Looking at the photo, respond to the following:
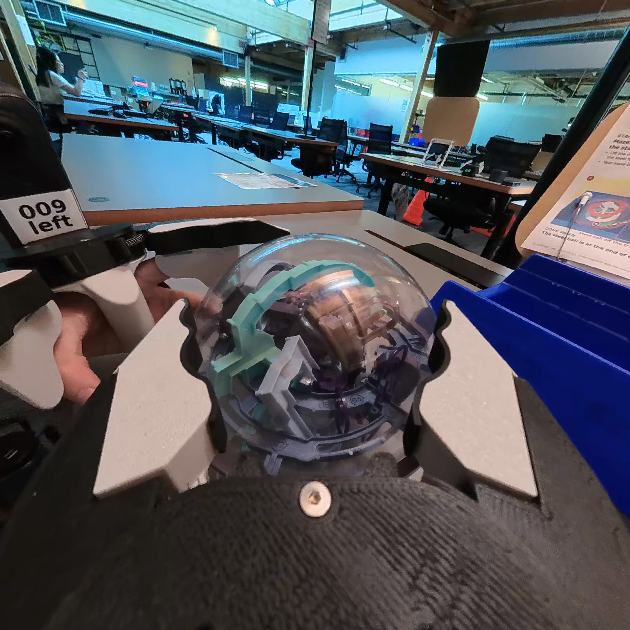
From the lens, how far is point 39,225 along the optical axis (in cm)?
17.7

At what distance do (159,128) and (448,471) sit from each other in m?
3.02

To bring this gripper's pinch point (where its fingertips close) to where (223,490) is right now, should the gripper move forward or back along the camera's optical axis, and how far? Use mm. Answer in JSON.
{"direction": "back", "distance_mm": 102}

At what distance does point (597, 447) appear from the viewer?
7.77 inches

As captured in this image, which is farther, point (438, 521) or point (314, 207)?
point (314, 207)

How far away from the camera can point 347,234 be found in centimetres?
63.4

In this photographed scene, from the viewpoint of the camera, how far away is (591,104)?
1.904ft

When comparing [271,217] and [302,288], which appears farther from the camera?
[271,217]

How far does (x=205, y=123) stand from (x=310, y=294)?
5.62 meters

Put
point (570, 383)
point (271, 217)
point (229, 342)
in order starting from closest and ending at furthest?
point (229, 342)
point (570, 383)
point (271, 217)

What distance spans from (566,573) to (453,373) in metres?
0.04

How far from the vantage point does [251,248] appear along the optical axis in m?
0.50

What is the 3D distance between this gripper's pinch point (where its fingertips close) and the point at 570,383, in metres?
0.21

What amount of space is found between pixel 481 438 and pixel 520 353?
20.3cm

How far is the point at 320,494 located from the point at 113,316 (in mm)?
183

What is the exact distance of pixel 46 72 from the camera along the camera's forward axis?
3188mm

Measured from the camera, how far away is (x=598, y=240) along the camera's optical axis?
33.0 centimetres

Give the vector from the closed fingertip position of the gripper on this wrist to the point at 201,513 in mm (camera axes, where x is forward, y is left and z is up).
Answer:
(-105, 20, -50)

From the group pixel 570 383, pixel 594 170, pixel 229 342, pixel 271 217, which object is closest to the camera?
pixel 229 342

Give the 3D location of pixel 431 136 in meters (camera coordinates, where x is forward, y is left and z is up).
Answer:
(1.741, -0.770, 1.179)

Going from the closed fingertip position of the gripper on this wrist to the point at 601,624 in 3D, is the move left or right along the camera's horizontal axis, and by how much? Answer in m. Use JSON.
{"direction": "right", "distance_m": 0.043}

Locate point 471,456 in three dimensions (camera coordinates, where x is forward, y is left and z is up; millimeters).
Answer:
(60, -36, -32)

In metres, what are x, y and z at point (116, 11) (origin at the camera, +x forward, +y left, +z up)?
(4.800, 3.608, 5.503)

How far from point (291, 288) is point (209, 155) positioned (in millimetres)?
1360

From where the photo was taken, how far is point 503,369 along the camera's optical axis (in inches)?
3.29

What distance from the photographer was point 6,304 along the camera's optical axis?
0.11 metres

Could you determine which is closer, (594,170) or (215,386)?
(215,386)
